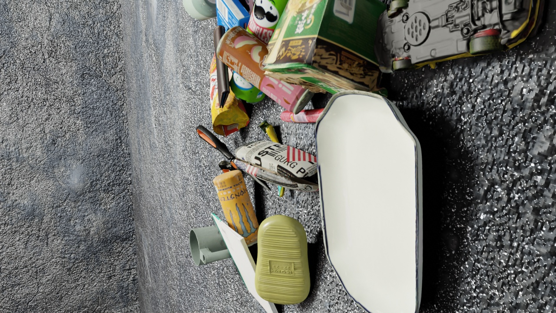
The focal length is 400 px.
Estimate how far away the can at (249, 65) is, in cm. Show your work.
Opposite edges: (221, 36), (309, 101)
Real size ≈ 15.6 cm
Size in the image = sqrt((309 - 221)^2 + (101 - 36)^2) = 109 px
Distance = focal length * real size / size in the image = 400 * 15.6 / 109 = 57.2 cm
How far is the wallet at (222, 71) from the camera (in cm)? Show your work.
Opposite edges: (218, 25), (224, 105)
Real size ≈ 14.4 cm
Size in the image = sqrt((224 - 218)^2 + (105 - 25)^2) = 80 px
Distance = focal length * real size / size in the image = 400 * 14.4 / 80 = 72.0 cm
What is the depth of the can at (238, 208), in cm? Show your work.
Opposite edges: (226, 172), (250, 245)
Real size ≈ 15.3 cm
Size in the image = sqrt((250 - 226)^2 + (245 - 172)^2) = 77 px
Distance = focal length * real size / size in the image = 400 * 15.3 / 77 = 79.5 cm
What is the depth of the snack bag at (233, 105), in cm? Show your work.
Opposite edges: (213, 55), (246, 126)
Real size ≈ 16.5 cm
Size in the image = sqrt((246 - 213)^2 + (126 - 55)^2) = 78 px
Distance = focal length * real size / size in the image = 400 * 16.5 / 78 = 84.6 cm
